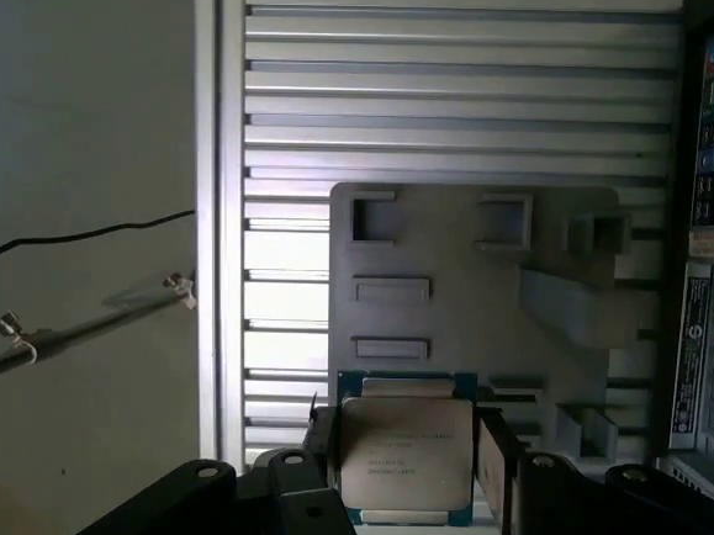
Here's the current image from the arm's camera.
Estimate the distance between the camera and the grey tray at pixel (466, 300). 37 cm.
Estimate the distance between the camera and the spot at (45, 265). 126 cm.
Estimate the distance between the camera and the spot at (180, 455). 128 cm.
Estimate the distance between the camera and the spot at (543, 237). 36 cm.
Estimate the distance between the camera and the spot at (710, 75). 33 cm.
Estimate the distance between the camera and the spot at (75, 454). 130 cm.
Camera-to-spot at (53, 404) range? 128 cm.
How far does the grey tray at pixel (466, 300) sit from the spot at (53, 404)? 131 cm.
